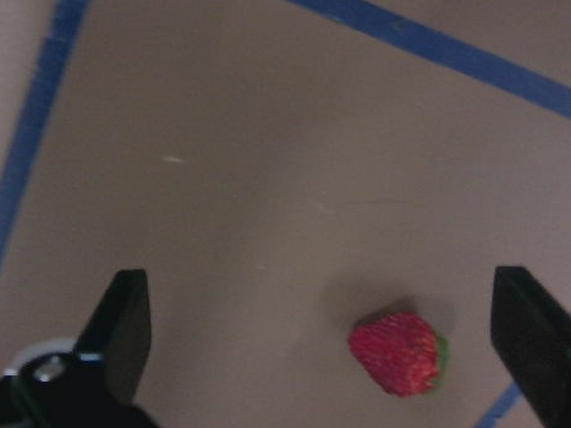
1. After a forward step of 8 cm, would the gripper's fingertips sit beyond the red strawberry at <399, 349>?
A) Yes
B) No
A
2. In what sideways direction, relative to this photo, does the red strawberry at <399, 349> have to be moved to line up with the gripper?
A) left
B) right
A
